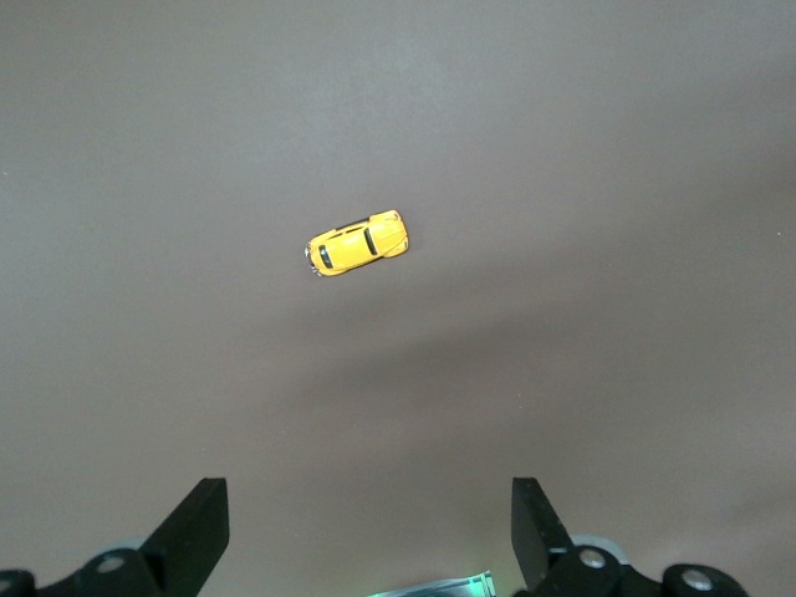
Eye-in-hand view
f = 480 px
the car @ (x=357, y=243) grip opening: 4.4 centimeters
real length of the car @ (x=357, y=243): 10.7 centimeters
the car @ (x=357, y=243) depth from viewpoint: 49.8 centimeters
